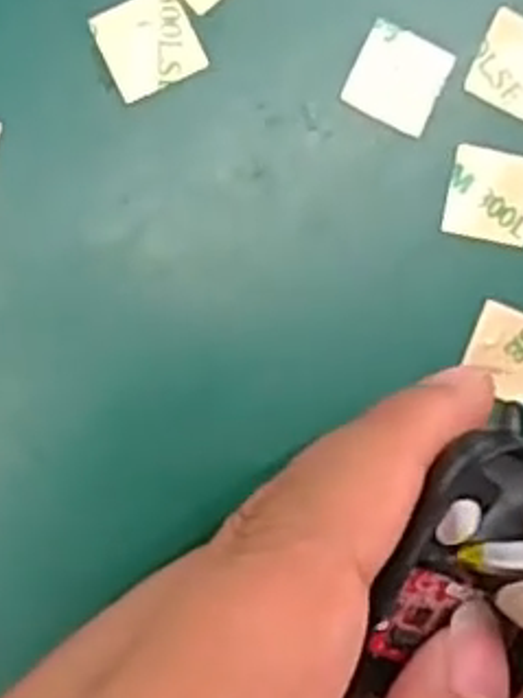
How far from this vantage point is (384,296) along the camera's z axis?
217 millimetres

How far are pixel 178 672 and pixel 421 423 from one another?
5.2cm

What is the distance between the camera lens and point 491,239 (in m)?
0.219

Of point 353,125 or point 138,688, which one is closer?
point 138,688

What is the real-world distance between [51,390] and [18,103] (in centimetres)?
4.8

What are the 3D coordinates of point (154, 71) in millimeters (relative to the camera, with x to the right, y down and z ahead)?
(-18, -46, 212)

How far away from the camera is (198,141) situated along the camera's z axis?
0.213 m

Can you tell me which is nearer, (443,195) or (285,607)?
(285,607)

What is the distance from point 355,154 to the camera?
21.6cm

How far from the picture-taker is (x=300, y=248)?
0.706 ft

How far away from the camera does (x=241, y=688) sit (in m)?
0.142

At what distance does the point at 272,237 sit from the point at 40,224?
0.040 metres

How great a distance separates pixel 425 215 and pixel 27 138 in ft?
0.228

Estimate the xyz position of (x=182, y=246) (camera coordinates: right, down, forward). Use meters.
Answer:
(-0.014, -0.017, 0.212)

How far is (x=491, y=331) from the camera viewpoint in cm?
21.8

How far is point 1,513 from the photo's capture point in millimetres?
204

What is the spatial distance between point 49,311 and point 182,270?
0.079 ft

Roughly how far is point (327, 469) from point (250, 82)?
0.262 feet

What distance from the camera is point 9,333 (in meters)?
0.206

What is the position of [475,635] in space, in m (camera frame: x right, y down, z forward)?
(0.031, 0.042, 0.177)
